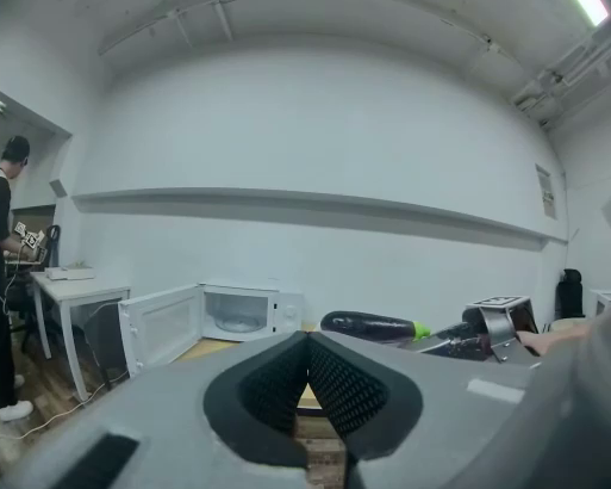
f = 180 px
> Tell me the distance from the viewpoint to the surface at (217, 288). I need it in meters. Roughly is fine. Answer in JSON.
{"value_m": 0.70}
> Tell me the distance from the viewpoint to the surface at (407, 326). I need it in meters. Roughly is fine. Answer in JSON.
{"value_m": 0.21}
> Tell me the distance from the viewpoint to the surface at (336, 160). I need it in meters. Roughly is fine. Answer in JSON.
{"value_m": 0.94}
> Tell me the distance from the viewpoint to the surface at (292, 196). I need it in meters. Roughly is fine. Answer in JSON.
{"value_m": 1.03}
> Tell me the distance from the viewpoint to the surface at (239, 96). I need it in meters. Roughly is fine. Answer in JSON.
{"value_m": 0.99}
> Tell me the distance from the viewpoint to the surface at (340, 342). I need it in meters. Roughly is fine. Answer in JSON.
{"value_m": 0.09}
